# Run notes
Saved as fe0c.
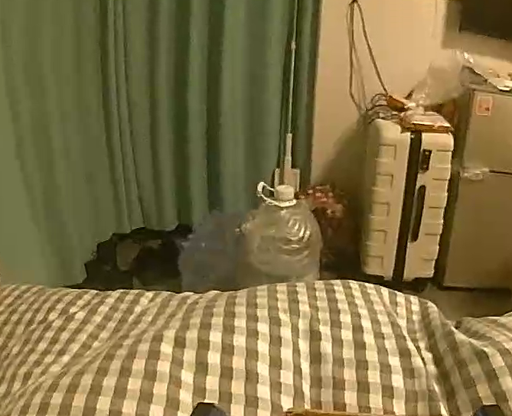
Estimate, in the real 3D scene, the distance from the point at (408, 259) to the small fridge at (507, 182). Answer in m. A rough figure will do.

0.5

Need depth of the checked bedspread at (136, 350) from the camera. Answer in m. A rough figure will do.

0.3

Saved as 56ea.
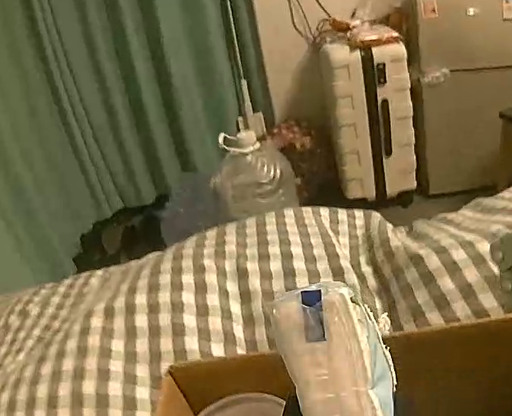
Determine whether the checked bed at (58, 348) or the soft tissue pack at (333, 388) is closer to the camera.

soft tissue pack

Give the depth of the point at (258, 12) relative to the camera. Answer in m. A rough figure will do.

1.8

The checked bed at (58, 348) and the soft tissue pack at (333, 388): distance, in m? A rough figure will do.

0.3

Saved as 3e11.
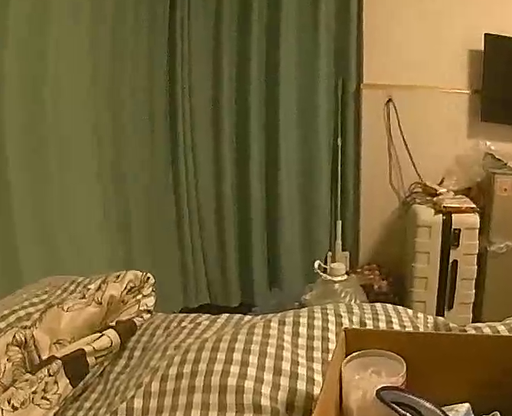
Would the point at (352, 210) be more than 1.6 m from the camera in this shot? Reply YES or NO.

YES

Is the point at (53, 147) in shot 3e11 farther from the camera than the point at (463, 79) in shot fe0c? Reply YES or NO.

NO

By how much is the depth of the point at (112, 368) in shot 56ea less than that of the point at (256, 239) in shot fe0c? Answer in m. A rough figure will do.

1.2

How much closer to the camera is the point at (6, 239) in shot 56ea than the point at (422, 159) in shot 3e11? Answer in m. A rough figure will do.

0.8

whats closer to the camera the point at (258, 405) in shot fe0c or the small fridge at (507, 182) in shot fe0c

point at (258, 405) in shot fe0c

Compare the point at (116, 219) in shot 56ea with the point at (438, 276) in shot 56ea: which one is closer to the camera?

point at (438, 276) in shot 56ea

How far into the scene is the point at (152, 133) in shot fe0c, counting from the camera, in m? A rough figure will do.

2.1

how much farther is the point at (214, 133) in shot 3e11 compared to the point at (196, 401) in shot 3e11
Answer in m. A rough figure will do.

1.9

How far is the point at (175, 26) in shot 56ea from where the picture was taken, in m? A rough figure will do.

1.9

